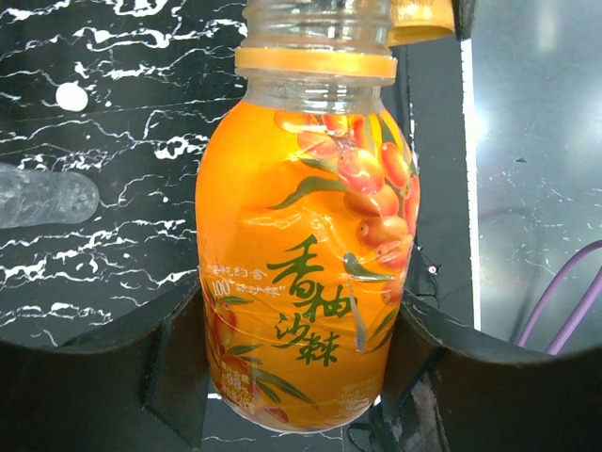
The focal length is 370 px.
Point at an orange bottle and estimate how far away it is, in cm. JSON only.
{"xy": [308, 187], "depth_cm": 7.9}
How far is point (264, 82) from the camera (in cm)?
8.1
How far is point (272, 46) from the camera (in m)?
0.08
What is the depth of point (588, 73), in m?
0.39
